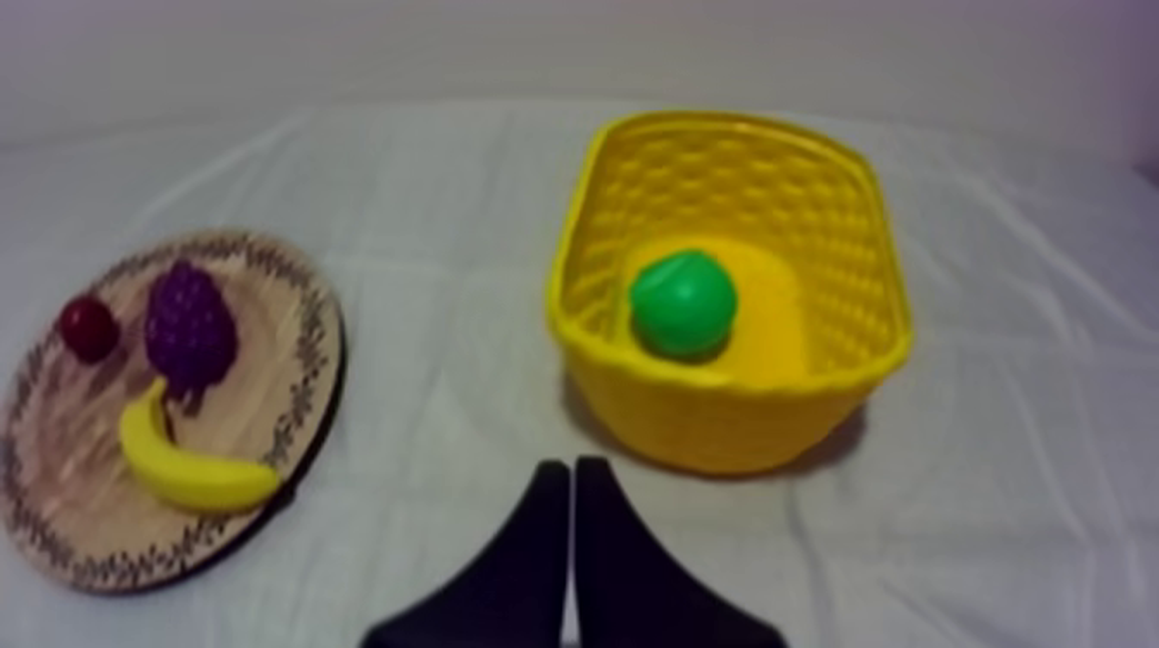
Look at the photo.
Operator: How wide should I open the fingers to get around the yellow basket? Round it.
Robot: Approximately 18cm.
